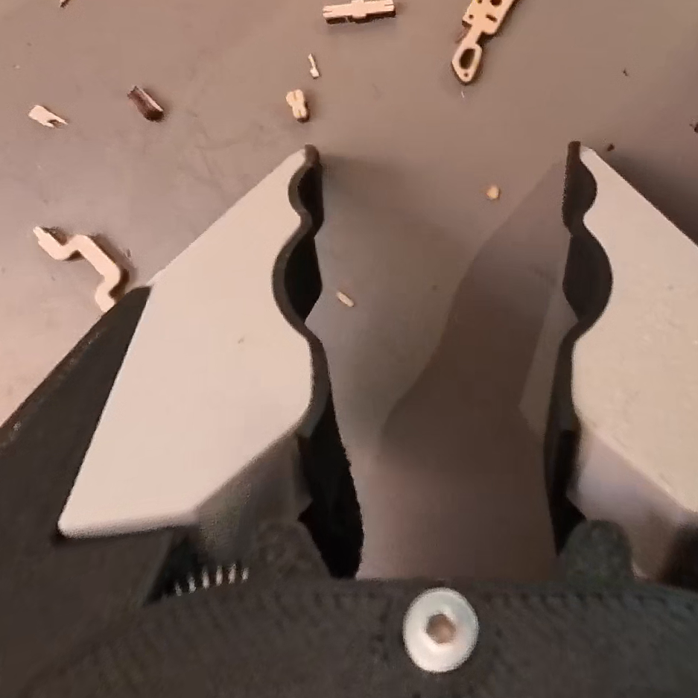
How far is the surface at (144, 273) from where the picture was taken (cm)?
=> 16.0
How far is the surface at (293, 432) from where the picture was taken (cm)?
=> 7.5
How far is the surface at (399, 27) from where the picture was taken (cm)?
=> 14.3
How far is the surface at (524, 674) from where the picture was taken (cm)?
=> 5.2
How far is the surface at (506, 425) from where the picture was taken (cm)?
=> 14.8
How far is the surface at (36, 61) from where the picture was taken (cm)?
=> 16.0
